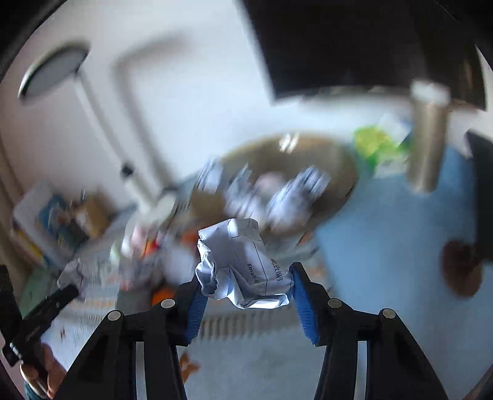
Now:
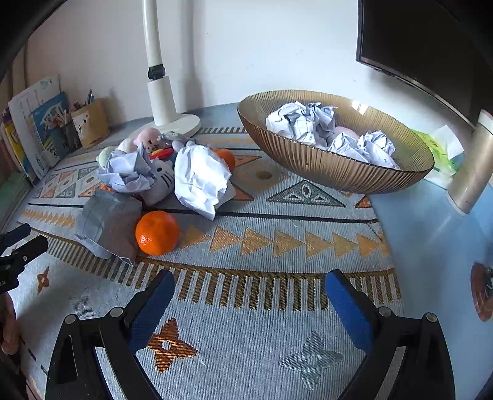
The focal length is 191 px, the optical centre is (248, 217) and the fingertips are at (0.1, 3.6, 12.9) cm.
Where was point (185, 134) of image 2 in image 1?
[166, 220]
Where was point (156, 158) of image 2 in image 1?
[150, 250]
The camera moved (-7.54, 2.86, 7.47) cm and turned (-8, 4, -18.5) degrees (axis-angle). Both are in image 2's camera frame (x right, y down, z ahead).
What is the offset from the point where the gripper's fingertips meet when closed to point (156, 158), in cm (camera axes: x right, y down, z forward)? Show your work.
In image 1: (150, 250)
Lens distortion: too large to triangulate
Estimated depth ≈ 19.0 cm
Right of the camera ≈ -10.5 cm
Down from the camera ≈ -6.7 cm
Offset = (right, down, depth) − fingertips = (-10.5, -6.7, 19.0) − (0.1, 3.6, 12.9) = (-10.6, -10.3, 6.1) cm
Would closing now pinch that exact spot? no
